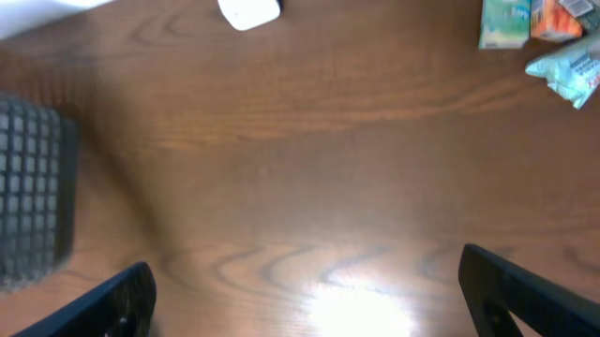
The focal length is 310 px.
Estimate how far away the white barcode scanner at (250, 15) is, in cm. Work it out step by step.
Real size ~ 8.9 cm
Endpoints: (224, 15), (278, 15)
Size in pixels = 278 - 224 = 54 px
Distance = focal length * real size / size in pixels = 310 * 8.9 / 54 = 51.1 cm
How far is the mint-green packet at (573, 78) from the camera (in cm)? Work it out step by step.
Real size ~ 6.9 cm
Endpoints: (561, 49), (584, 102)
Size in pixels = sqrt((584 - 561)**2 + (102 - 49)**2) = 58 px
Distance = focal length * real size / size in pixels = 310 * 6.9 / 58 = 36.9 cm
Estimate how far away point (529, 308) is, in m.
0.066
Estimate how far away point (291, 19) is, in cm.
51.5
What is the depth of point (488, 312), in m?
0.082
